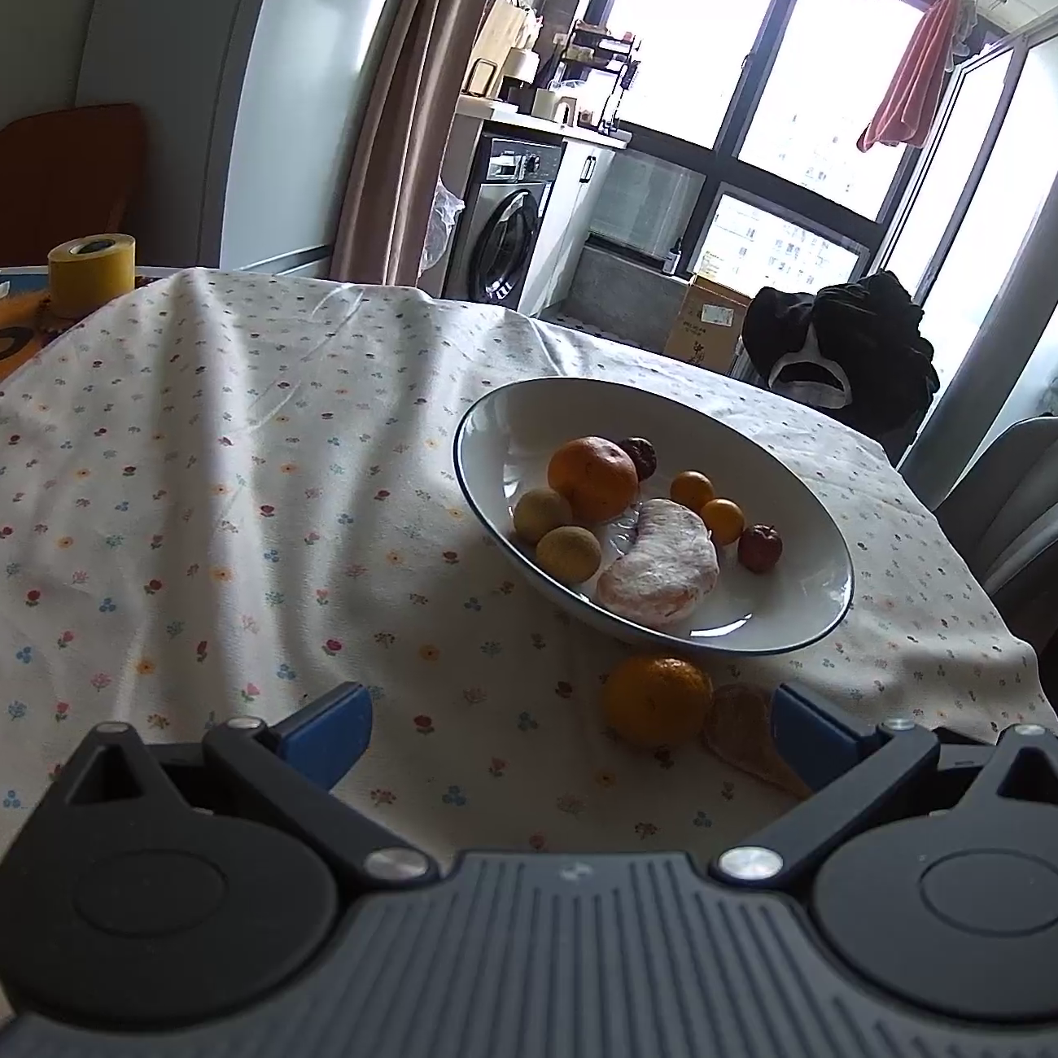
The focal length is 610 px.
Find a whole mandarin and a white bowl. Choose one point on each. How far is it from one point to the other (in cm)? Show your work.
Whole mandarin: pixel (655, 701), depth ≈ 20.1 cm
White bowl: pixel (793, 627), depth ≈ 25.8 cm
Offset across the image ≈ 7.3 cm
Depth offset = 25.8 - 20.1 = 5.7 cm
Straight-line distance = sqrt(offset across the image^2 + depth offset^2) = sqrt(7.3^2 + 5.7^2) = 9.3 cm
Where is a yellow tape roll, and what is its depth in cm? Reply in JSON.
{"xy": [91, 265], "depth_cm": 31.8}
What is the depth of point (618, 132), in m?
2.32
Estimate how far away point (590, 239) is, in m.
2.69
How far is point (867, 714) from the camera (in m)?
0.27
